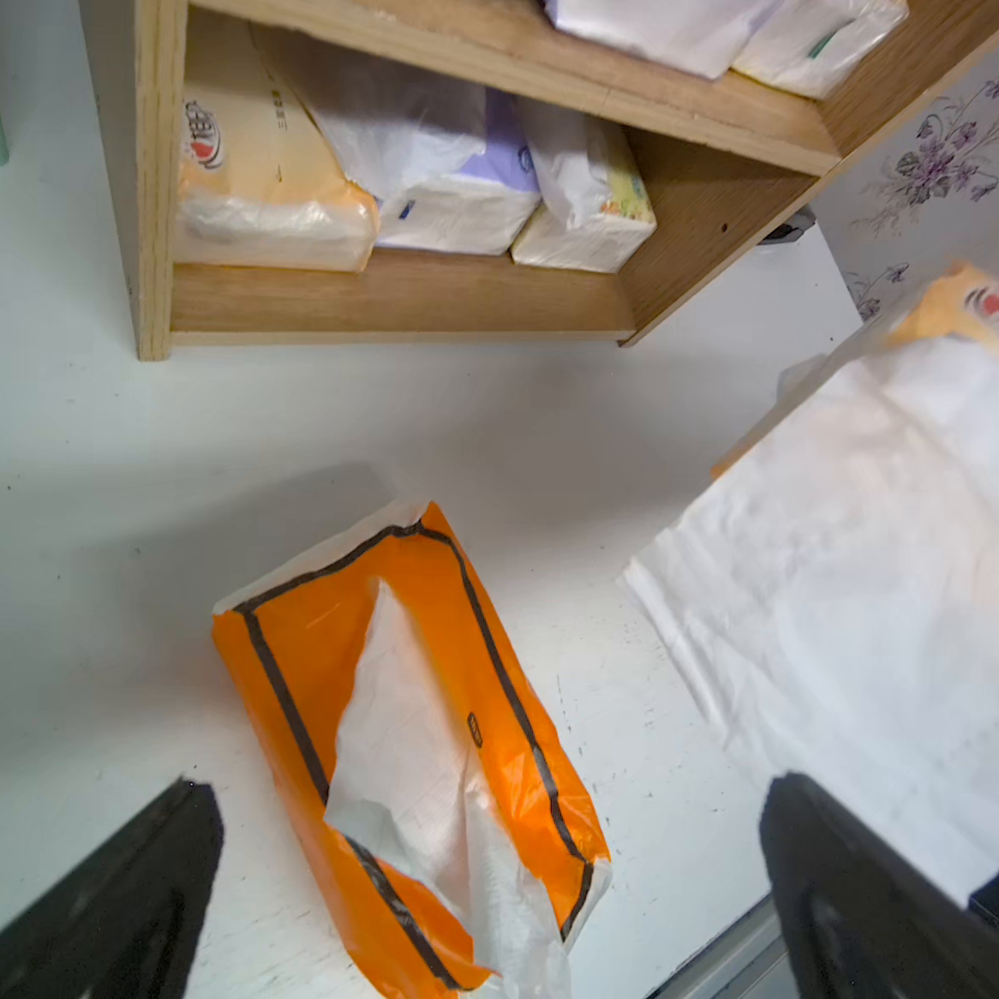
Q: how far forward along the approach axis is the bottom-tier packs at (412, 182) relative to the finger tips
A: 246 mm along the approach axis.
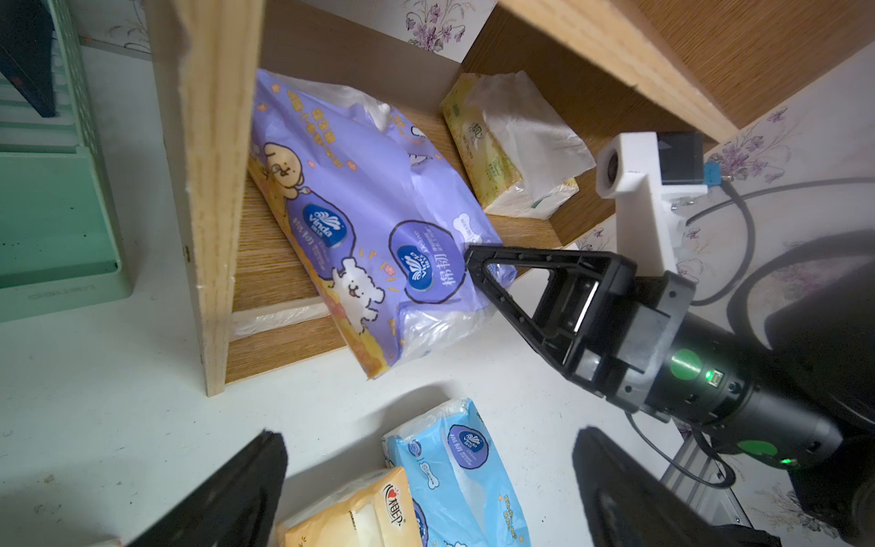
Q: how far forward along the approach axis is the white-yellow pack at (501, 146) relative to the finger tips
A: 203 mm along the approach axis.
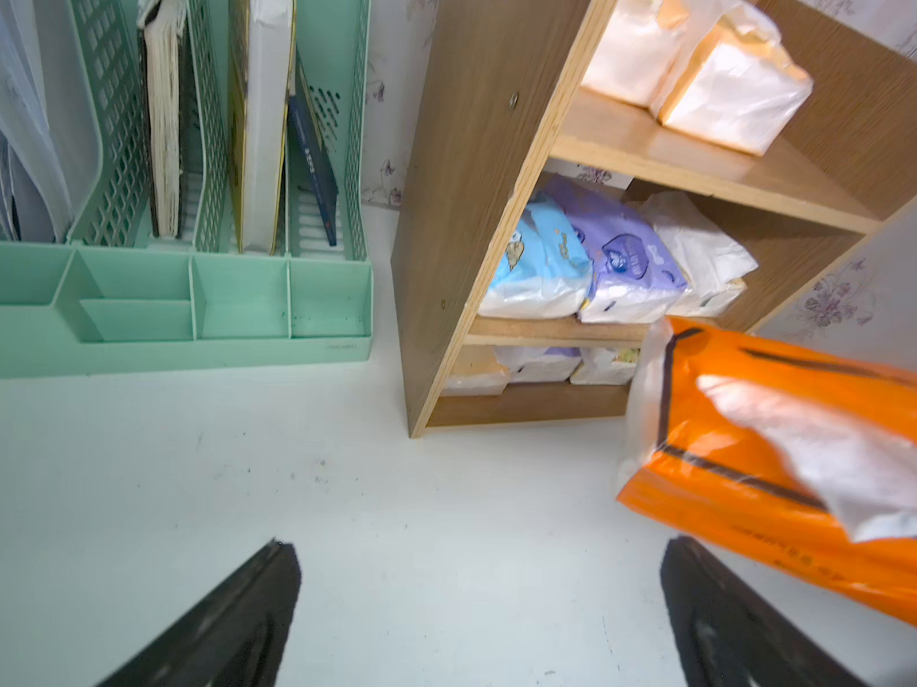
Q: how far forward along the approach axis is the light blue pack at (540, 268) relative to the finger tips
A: 222 mm along the approach axis.
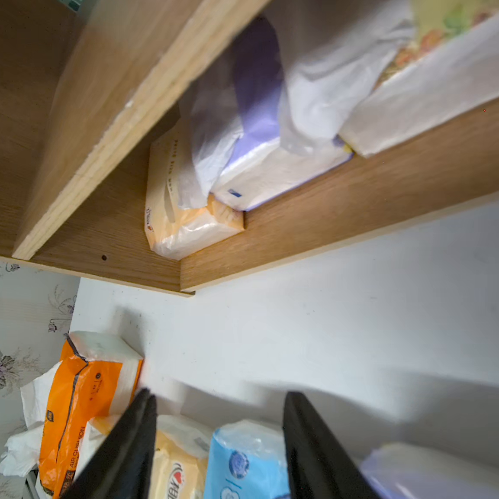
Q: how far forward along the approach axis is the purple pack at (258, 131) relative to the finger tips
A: 119 mm along the approach axis.
